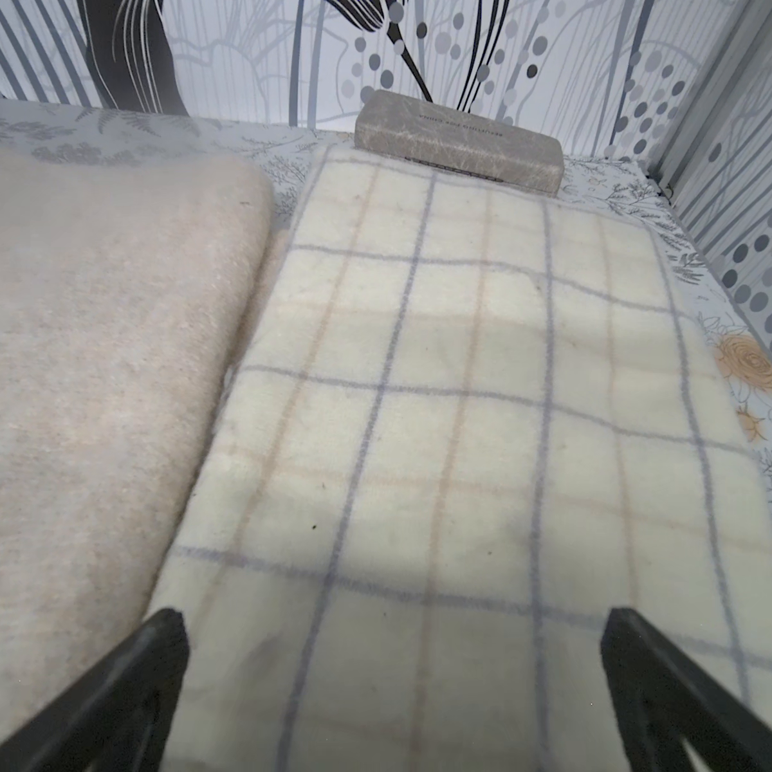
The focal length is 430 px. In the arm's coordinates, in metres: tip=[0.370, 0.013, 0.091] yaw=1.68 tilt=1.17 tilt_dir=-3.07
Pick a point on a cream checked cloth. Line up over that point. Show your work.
Cream checked cloth: at (451, 435)
Going straight down, the gripper lands at: (385, 661)
Offset right in the image ≈ 0.022 m
Offset up in the image ≈ 0.067 m
Image right, in the arm's axes = (cos(yaw), sin(yaw)) = (cos(1.68), sin(1.68)) = (-0.109, 0.994)
Image up, in the arm's axes = (-sin(yaw), cos(yaw)) = (-0.994, -0.109)
Move = offset right × image right + offset up × image up = 0.022 × (-0.109, 0.994) + 0.067 × (-0.994, -0.109) = (-0.069, 0.015) m
New position = tip + move = (0.370, 0.013) + (-0.069, 0.015) = (0.301, 0.028) m
Length of the move = √((-0.069)² + 0.015²) = 0.071 m
Lined up before moving (within 0.02 m)? 0.071 ≥ 0.02, so no
